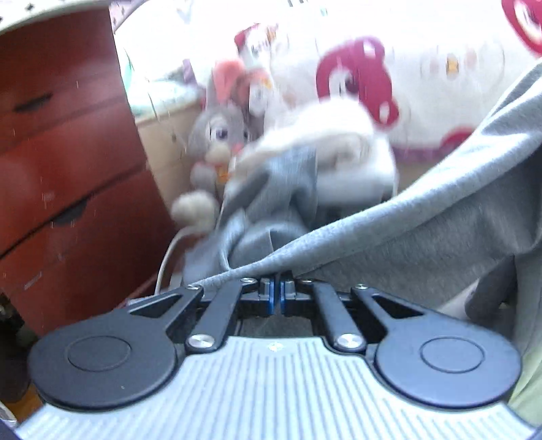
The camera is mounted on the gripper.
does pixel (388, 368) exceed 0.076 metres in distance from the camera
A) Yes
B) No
B
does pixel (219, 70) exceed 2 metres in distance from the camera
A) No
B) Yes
A
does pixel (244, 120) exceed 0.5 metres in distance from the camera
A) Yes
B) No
A
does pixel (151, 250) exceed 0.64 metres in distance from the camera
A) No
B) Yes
A
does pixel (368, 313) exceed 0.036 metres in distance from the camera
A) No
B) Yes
B
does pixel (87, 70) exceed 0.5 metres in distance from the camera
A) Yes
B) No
B
